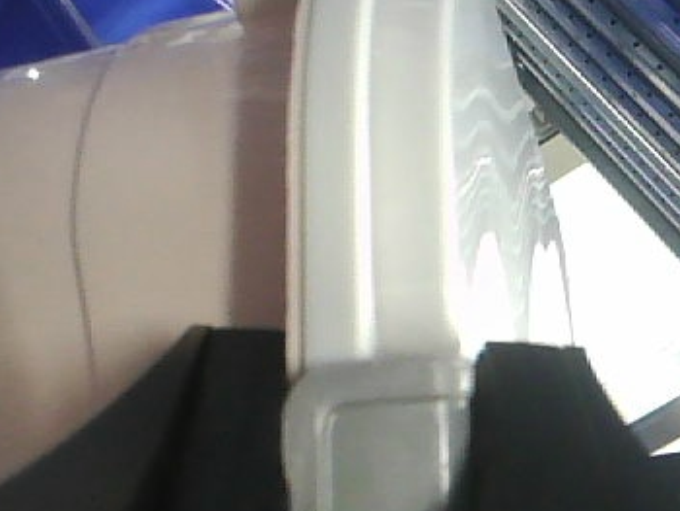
Q1. Pick the nearer of the grey end handle seen at [377, 500] and the point at [37, 278]. Tell me briefly.
A1. That would be the grey end handle seen at [377, 500].

Q2. distance the grey end handle seen at [377, 500] and the point at [374, 339]
Tell me briefly.
A2. I get 1.5 centimeters.

Q3. Depth to the point at [616, 117], please. Tell me briefly.
A3. It's 115.9 centimeters away.

Q4. Let me know the depth of the point at [675, 39]. Tell me briefly.
A4. Around 81.8 centimeters.

